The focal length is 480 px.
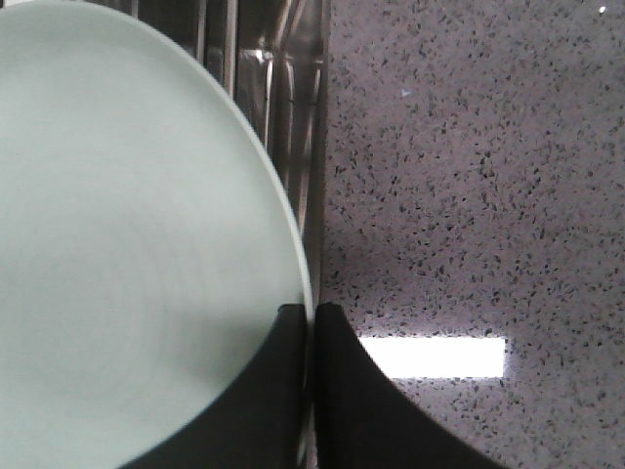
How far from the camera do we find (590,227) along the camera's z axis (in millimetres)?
215

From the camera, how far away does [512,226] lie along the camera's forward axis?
0.693ft

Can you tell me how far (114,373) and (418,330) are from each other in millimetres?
117

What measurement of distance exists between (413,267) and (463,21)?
0.110m

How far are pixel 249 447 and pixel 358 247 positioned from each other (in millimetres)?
144

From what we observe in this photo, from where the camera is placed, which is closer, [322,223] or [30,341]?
[30,341]

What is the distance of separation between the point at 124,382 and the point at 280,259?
0.067 m

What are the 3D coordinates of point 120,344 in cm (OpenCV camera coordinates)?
(-6.4, 4.1, 16.0)

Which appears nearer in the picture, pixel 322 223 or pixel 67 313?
pixel 67 313

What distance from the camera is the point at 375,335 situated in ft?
0.661

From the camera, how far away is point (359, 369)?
8.6 centimetres

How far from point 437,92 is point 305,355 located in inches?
5.89

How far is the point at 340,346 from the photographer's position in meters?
0.094

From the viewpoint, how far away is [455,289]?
0.206m

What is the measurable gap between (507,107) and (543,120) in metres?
0.017

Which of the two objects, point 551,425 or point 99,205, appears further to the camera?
point 551,425

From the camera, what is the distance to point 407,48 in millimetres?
211

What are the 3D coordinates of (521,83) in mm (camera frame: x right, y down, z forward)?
(91, -59, 216)

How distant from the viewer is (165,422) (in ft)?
0.504

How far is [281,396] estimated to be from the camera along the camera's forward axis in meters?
0.077

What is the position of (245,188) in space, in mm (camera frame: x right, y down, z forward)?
(-21, -9, 146)
